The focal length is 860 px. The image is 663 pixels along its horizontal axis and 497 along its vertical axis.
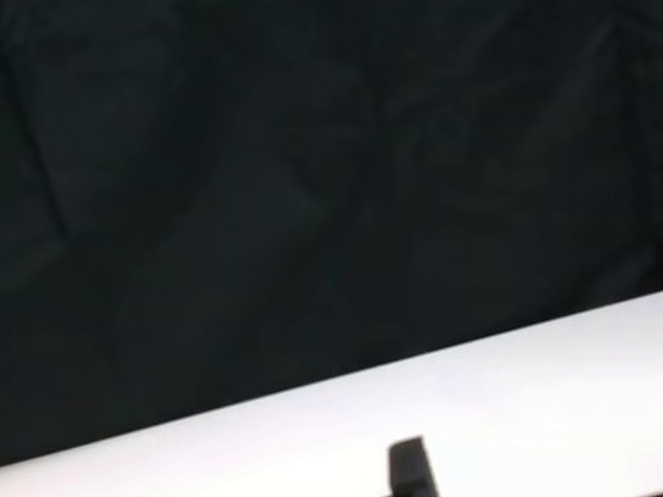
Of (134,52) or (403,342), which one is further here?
(403,342)

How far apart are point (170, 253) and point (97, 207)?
5.2 cm

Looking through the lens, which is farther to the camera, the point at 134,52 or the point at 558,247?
the point at 558,247

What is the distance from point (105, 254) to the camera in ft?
1.845

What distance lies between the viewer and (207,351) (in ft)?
1.928

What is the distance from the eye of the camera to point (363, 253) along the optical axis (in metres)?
0.572

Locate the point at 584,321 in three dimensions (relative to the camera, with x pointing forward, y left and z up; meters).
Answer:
(0.575, -0.171, -0.049)

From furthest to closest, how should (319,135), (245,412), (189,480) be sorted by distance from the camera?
(245,412) > (319,135) > (189,480)

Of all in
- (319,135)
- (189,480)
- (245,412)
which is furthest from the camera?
(245,412)

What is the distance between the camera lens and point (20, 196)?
55.0cm

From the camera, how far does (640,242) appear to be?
59.9 centimetres

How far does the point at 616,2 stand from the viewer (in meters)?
0.546

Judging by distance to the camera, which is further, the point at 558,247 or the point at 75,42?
the point at 558,247

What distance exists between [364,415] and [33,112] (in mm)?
269

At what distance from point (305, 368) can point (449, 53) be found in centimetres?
23.2

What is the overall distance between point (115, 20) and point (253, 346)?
0.223 m

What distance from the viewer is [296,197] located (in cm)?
55.8

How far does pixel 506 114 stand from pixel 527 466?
9.35 inches

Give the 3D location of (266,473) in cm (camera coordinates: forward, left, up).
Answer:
(48.5, 3.6, -12.6)

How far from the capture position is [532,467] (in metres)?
0.408

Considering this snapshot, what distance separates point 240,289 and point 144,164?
10.1 cm

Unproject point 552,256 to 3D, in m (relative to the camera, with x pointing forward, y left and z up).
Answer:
(0.587, -0.153, -0.005)

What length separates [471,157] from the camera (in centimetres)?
55.5
